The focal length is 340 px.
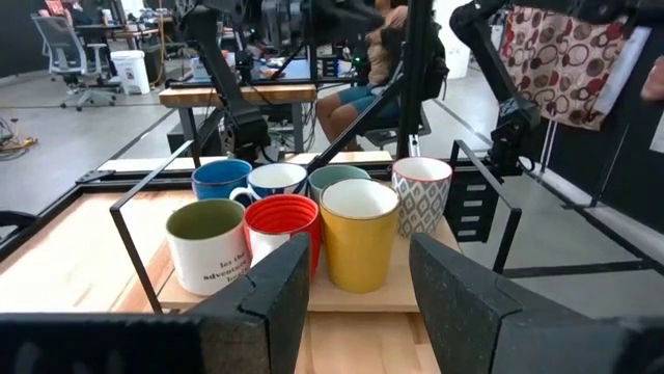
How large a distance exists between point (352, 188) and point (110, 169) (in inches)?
27.73

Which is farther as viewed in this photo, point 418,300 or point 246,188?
point 246,188

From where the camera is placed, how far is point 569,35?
2.29 metres

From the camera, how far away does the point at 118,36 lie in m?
5.14

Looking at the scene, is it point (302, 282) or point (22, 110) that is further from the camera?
point (22, 110)

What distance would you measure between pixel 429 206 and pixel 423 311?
0.40m

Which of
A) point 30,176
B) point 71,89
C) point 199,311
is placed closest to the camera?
point 199,311

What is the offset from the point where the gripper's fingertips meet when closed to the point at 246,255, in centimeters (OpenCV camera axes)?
(-11.8, 6.1, 30.5)

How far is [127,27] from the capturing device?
16.769 ft

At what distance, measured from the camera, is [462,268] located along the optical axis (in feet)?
0.26

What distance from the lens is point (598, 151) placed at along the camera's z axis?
7.528ft

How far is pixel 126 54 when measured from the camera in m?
4.99

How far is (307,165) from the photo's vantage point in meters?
0.77

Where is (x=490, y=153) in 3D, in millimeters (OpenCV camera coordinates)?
(391, -92, 839)

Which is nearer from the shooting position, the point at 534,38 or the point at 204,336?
the point at 204,336

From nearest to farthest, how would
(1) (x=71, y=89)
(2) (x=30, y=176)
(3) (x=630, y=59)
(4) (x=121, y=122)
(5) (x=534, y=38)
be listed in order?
(3) (x=630, y=59)
(5) (x=534, y=38)
(2) (x=30, y=176)
(4) (x=121, y=122)
(1) (x=71, y=89)

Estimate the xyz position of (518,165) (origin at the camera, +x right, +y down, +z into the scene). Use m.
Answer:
(0.442, -0.058, 0.803)

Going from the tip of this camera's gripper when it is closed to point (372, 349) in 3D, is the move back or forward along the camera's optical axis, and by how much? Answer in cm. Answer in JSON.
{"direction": "forward", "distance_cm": 29.0}

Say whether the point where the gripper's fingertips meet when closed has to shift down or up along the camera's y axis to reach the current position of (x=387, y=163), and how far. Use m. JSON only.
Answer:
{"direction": "up", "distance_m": 0.083}

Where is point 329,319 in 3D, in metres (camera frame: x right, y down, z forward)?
(-0.006, 0.169, 0.439)

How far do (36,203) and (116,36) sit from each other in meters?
3.79

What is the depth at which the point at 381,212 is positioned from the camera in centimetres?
36.7

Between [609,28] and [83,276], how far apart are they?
9.236 ft

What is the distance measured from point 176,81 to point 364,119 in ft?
5.16

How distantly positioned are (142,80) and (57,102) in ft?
3.92

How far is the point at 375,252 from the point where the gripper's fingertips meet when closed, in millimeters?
281

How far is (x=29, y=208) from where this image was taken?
2.40 metres
